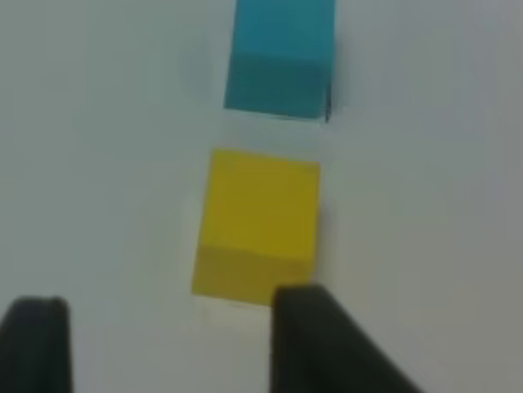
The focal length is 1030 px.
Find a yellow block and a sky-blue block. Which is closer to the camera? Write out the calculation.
Yellow block: at (258, 234), depth ≈ 36.1 cm
Sky-blue block: at (285, 19), depth ≈ 41.9 cm
Depths: 36.1 < 41.9
Answer: yellow block
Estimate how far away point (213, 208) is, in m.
0.367
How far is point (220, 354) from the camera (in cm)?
37.1
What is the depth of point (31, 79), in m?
0.453
